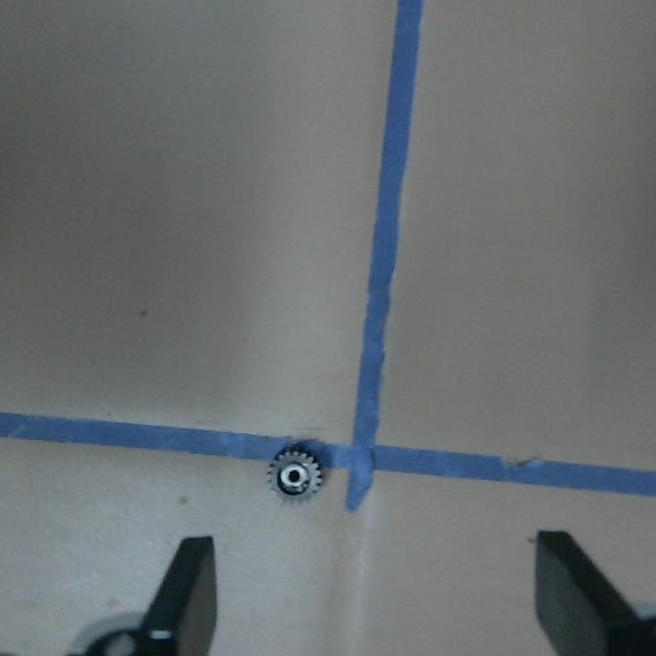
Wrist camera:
For alignment with the bearing gear, what lateral step should the arm take? left by 1.0 inches
How far in front of the end effector tip, along its axis, is the bearing gear? approx. 3.7 inches
